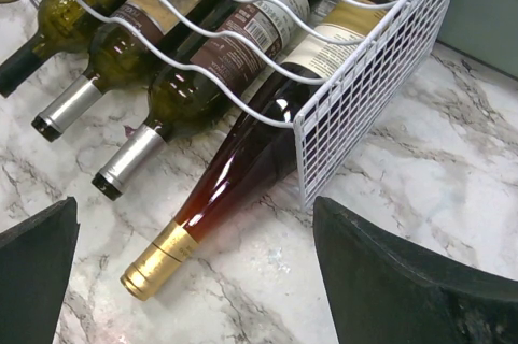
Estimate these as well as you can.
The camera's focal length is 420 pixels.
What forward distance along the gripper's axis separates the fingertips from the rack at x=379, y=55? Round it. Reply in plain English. The remaining forward travel before the fingers are even with the rack at x=379, y=55 is 15 centimetres.
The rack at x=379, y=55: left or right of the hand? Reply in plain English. The rack at x=379, y=55 is positioned to the gripper's right.
